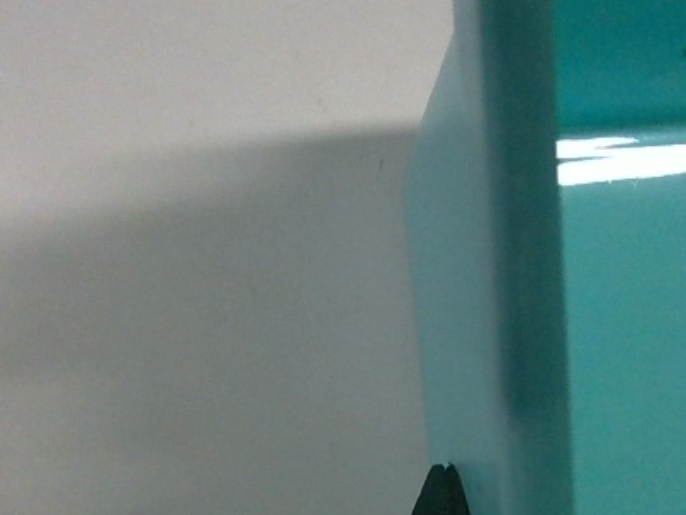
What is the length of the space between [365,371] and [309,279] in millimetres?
22

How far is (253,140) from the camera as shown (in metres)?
0.145

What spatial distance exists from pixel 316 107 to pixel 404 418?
0.066m

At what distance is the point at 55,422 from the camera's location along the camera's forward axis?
0.454ft

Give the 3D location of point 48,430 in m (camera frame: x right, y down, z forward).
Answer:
(-0.058, 0.034, 0.138)

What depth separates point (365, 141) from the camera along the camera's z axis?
145 millimetres

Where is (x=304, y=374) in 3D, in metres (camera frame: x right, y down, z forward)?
(-0.008, 0.024, 0.140)

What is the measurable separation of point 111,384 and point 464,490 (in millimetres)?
79

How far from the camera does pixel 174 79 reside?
147mm

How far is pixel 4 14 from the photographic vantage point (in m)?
0.146

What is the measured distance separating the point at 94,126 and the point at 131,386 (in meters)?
0.052

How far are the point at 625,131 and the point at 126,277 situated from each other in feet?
0.339

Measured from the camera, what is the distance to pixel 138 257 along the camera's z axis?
5.59 inches

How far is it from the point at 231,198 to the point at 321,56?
0.035m

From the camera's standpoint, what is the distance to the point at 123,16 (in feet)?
0.483

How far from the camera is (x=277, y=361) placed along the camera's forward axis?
140 millimetres

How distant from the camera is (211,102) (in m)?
0.146

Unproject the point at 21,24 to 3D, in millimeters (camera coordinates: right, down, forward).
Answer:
(-62, -45, 146)
